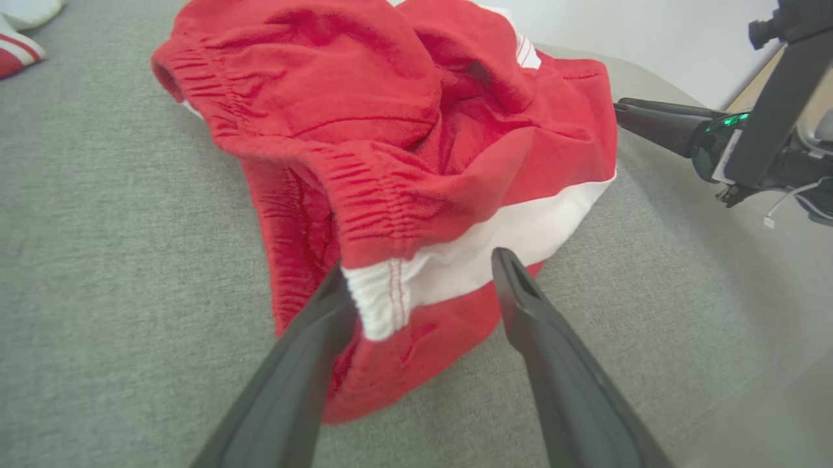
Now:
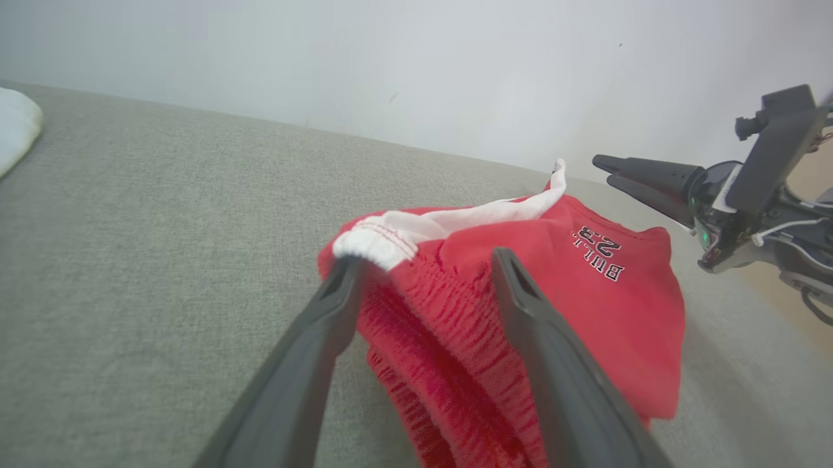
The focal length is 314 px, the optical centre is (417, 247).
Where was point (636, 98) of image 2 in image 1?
out of view
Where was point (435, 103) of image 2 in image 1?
out of view
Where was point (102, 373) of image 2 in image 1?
[142, 105]
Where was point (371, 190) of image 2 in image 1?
hidden
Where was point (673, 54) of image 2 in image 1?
out of view
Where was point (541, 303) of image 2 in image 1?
on the gripper
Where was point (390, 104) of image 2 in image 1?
out of view
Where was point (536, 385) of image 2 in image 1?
on the gripper
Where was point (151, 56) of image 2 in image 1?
out of view
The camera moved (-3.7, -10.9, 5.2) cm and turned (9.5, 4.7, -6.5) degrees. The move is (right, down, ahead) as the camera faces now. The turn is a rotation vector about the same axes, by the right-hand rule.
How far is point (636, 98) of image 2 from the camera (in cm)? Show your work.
Match in image 1: out of view, so can't triangulate
Estimated depth: about 64.6 cm
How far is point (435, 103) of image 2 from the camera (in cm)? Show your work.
Match in image 1: out of view, so can't triangulate
Estimated depth: about 52.1 cm
